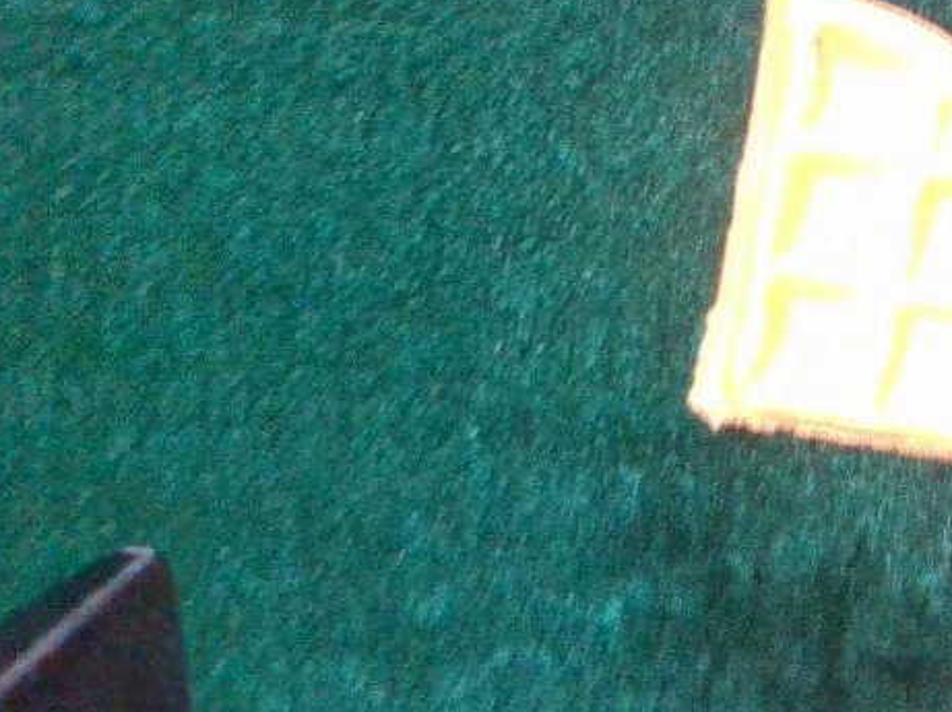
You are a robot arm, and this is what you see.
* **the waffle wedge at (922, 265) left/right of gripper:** right
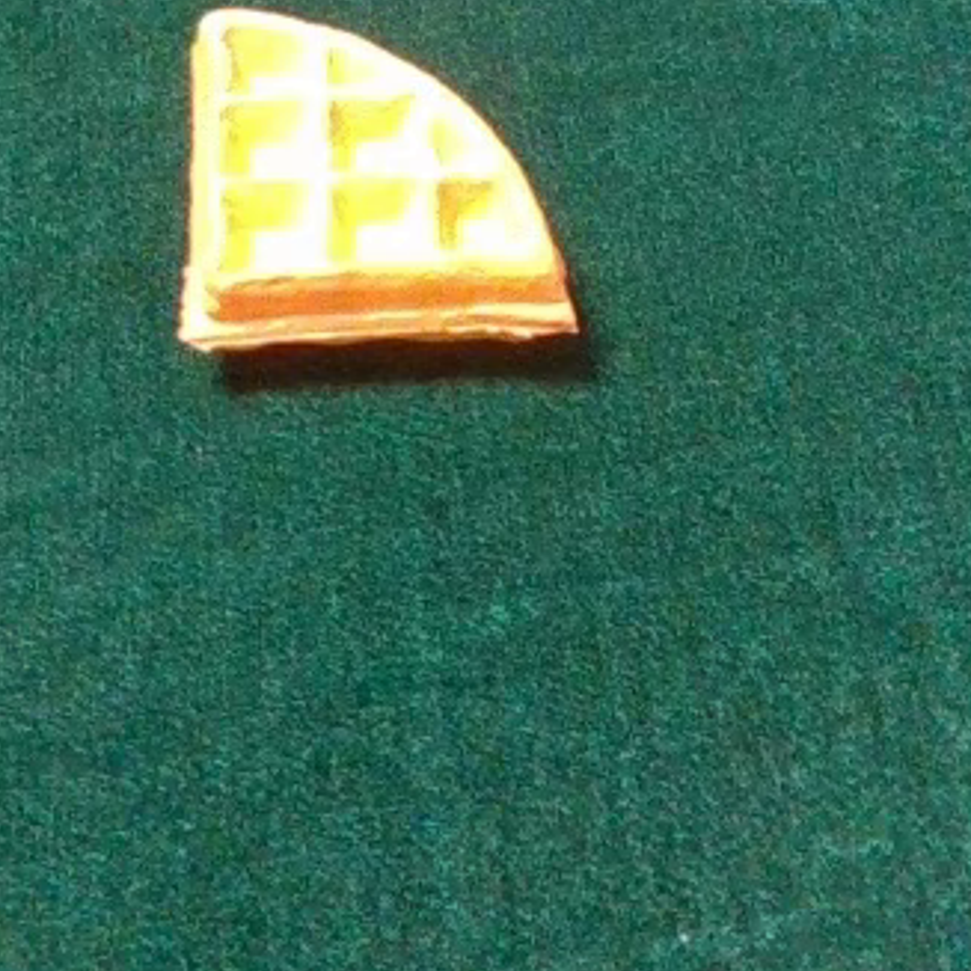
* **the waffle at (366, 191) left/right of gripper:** left
